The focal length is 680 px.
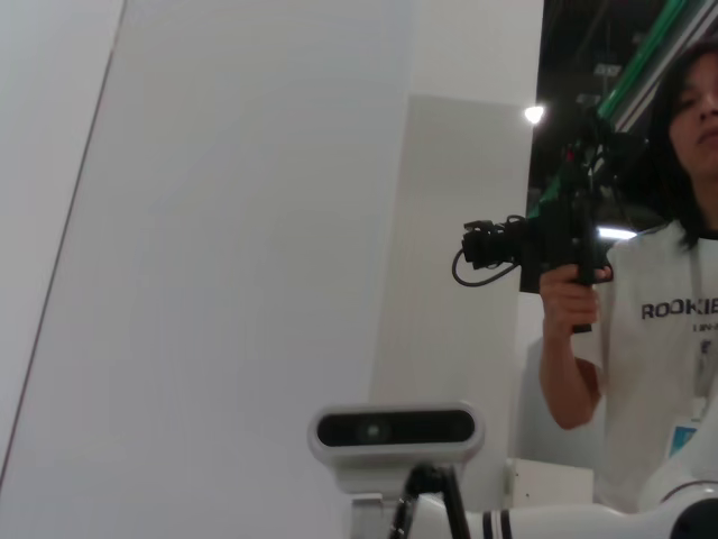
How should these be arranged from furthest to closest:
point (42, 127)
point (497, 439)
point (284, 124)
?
point (497, 439) → point (284, 124) → point (42, 127)

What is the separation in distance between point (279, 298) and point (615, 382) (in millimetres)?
683

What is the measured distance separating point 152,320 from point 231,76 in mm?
330

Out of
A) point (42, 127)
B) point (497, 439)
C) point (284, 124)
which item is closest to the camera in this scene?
point (42, 127)

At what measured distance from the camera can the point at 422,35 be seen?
1977mm

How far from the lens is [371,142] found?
2.885ft

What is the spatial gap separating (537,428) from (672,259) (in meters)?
1.549

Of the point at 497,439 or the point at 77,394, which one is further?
the point at 497,439

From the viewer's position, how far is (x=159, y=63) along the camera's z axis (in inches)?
34.66

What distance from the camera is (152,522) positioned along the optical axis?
0.737 meters

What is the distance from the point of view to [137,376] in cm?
77.5

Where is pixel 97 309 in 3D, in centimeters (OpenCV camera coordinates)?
(-29.3, 4.2, 79.2)

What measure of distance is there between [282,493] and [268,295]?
0.224 m

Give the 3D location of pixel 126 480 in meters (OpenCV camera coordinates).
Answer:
(-0.244, 0.224, 0.746)

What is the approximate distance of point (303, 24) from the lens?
36.05 inches

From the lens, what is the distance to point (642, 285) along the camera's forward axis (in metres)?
1.182

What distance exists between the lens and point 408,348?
1716mm

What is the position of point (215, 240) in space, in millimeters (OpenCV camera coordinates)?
(-164, -38, 826)

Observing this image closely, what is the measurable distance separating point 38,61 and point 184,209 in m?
0.221

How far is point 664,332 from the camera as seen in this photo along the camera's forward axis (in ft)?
3.738

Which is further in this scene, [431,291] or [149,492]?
[431,291]

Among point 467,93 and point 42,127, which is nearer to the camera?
point 42,127

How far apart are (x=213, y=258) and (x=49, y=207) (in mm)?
188
